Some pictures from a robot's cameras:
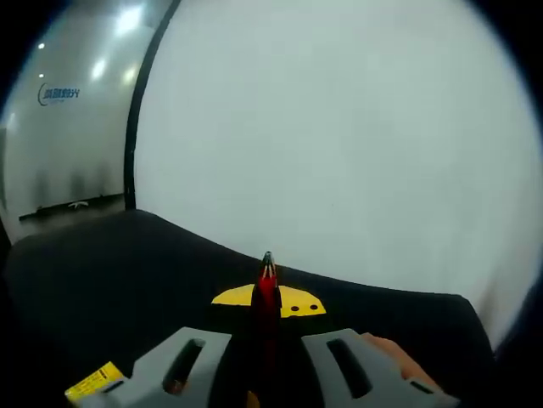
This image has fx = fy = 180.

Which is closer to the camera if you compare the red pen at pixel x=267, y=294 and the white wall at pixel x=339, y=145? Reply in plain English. Of the two, the red pen at pixel x=267, y=294 and the white wall at pixel x=339, y=145, the one nearest the camera is the red pen.
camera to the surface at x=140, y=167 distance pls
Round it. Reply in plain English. The distance from the camera to the surface at x=140, y=167 comes out to 61 cm.
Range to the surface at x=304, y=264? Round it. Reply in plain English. The z-distance from the camera to the surface at x=304, y=264 is 37 cm.
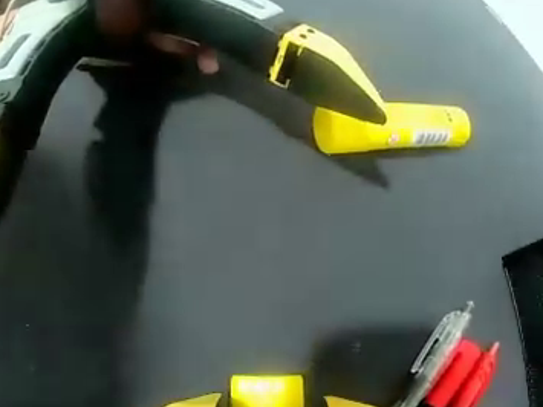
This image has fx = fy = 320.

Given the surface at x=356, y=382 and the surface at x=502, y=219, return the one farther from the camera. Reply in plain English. Between the surface at x=356, y=382 and the surface at x=502, y=219, the one lying at greater depth is the surface at x=502, y=219.
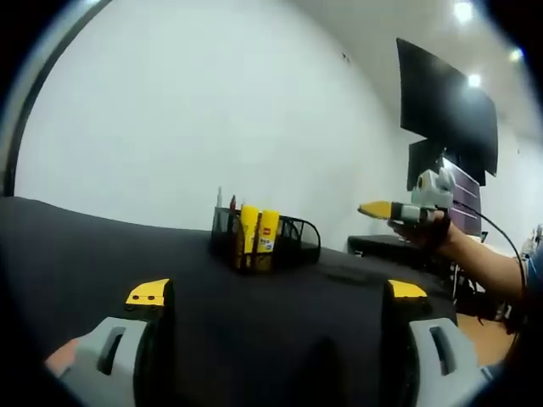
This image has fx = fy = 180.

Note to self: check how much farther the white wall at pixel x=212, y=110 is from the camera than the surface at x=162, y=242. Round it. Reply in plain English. Relative to the surface at x=162, y=242, the white wall at pixel x=212, y=110 is further back by 21 cm.
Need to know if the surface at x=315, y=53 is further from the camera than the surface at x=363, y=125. No
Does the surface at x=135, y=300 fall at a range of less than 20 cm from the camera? Yes
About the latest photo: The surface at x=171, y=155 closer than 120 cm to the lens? Yes
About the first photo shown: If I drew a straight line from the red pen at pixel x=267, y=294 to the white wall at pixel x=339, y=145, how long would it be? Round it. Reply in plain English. Between the red pen at pixel x=267, y=294 and the white wall at pixel x=339, y=145, the distance is 29 cm.
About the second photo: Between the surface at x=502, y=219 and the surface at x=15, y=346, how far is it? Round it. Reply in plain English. The surface at x=502, y=219 lies at a distance from the surface at x=15, y=346 of about 31 cm.
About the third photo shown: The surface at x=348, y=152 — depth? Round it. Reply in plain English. The image puts the surface at x=348, y=152 at a depth of 111 cm.
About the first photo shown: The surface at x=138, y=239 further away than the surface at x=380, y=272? Yes
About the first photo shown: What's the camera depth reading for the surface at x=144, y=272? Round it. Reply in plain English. The surface at x=144, y=272 appears at a camera distance of 28 cm.
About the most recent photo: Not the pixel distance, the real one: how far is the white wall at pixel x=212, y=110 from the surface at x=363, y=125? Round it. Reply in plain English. The distance from the white wall at pixel x=212, y=110 to the surface at x=363, y=125 is 120 cm.
